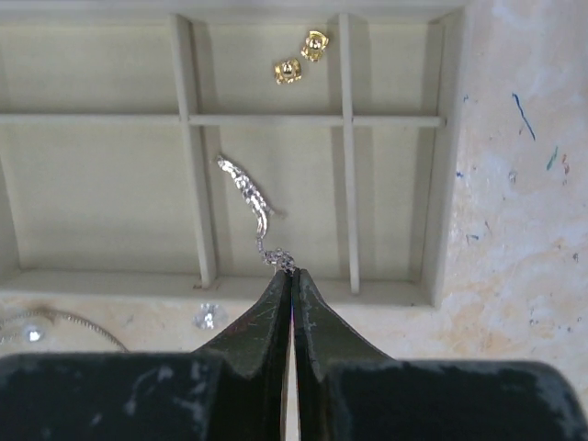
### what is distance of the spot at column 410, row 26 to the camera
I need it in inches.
The spot at column 410, row 26 sits about 7 inches away.

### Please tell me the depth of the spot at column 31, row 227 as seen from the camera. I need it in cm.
Depth: 22 centimeters.

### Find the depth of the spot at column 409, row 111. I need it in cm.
It's roughly 19 centimeters from the lens.

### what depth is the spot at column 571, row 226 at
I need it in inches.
Close to 8 inches.

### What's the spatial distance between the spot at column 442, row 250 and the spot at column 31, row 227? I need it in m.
0.22 meters

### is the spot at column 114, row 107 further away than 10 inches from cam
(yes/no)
no

